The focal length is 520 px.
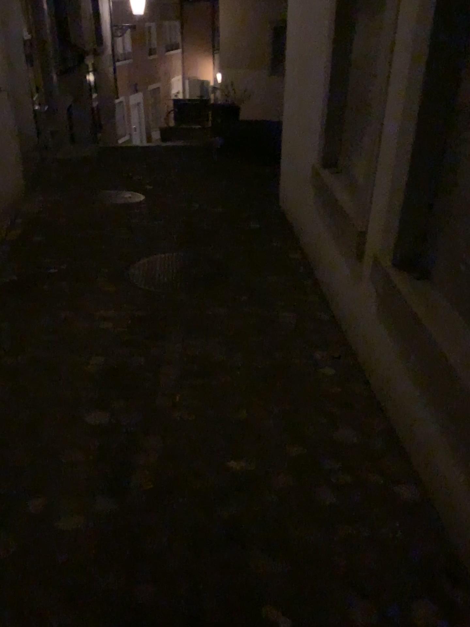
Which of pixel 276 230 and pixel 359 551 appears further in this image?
pixel 276 230

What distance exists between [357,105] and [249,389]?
5.27 ft

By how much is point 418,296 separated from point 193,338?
1.30m

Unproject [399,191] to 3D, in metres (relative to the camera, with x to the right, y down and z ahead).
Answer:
(0.61, -0.43, 1.92)

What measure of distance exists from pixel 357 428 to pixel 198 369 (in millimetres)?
800

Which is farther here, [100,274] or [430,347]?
[100,274]

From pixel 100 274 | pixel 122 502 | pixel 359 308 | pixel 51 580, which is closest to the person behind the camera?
pixel 51 580

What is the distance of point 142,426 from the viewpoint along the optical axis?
2086 millimetres

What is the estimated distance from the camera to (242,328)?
286 centimetres

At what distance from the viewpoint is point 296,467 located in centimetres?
186

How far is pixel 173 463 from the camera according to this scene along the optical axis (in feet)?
6.21

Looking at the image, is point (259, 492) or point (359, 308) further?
point (359, 308)

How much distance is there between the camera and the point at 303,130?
12.4ft

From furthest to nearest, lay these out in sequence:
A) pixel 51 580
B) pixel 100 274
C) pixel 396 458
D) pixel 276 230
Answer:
pixel 276 230
pixel 100 274
pixel 396 458
pixel 51 580

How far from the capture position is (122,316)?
297 centimetres

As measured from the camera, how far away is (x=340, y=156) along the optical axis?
3074 millimetres

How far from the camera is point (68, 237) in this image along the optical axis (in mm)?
4230

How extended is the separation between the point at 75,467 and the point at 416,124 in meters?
1.70

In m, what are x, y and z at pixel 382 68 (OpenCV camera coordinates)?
(0.62, -0.99, 2.17)

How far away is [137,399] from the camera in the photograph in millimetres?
2254

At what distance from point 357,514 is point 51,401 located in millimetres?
1319

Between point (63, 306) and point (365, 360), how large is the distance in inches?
69.2

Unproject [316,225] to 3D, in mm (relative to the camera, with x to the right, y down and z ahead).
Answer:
(533, -530, 3402)
